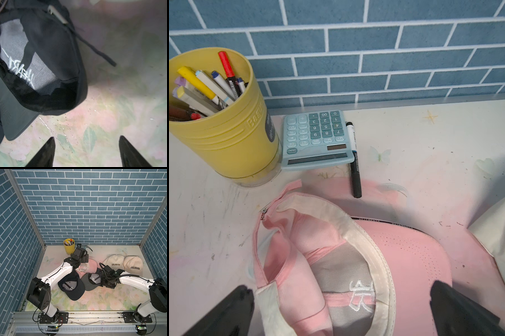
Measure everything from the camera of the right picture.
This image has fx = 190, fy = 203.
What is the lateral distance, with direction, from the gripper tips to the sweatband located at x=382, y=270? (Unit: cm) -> The left/right displacement of the sweatband located at x=382, y=270 relative to the tool tip is 4.6cm right.
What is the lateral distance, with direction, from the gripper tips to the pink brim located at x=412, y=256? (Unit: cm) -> The left/right displacement of the pink brim located at x=412, y=256 relative to the tool tip is 8.8cm right.
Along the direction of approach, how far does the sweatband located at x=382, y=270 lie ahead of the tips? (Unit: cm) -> The remaining forward travel before the fingers are even with the sweatband located at x=382, y=270 is 8.3cm.
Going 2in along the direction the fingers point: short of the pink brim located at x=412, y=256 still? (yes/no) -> Yes.
